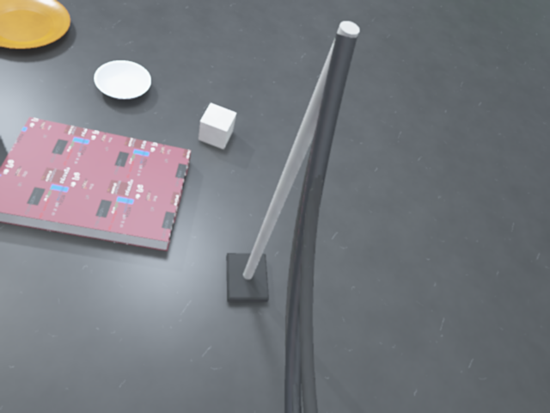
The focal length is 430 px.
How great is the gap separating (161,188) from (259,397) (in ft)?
1.012

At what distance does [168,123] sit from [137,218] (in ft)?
0.682

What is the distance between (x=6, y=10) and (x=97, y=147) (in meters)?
0.374

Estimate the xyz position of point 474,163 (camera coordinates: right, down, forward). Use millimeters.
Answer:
(388, -83, 831)

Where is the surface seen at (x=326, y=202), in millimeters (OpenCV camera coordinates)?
(84, -6, 701)

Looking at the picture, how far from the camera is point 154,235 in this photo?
0.571 meters

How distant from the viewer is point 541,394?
60.2 centimetres

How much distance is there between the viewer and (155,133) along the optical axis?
0.700m

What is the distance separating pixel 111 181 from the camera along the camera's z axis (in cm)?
60.0

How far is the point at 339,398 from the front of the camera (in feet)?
1.765

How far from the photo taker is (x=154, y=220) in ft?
1.911

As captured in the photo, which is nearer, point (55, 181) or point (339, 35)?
point (339, 35)

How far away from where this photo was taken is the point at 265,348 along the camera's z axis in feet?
1.808

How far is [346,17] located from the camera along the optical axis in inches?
39.74

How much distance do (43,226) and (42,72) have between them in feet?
0.994

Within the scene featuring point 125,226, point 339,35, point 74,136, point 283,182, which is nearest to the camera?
point 339,35

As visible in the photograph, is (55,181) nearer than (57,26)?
Yes

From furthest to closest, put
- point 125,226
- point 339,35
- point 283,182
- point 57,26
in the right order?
1. point 57,26
2. point 125,226
3. point 283,182
4. point 339,35

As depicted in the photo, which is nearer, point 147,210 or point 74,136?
point 147,210

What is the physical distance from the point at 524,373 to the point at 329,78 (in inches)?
22.17

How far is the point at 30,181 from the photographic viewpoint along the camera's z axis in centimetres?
57.3

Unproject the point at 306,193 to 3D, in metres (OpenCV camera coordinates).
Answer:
(0.023, -0.010, 0.320)

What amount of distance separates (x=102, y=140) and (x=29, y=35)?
29.0cm
